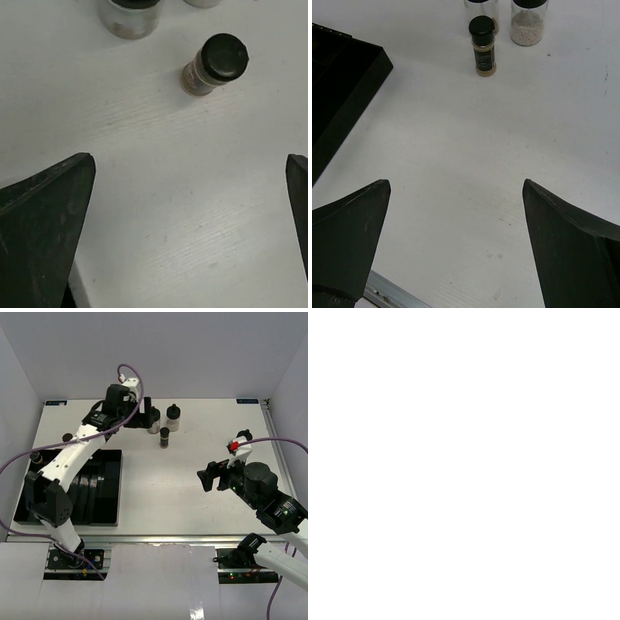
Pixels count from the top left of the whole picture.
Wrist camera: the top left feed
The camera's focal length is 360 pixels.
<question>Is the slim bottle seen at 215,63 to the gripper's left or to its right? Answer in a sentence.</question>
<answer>The answer is right.</answer>
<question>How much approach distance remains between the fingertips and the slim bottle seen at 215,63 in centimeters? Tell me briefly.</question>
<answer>Still 14.0 centimeters.</answer>
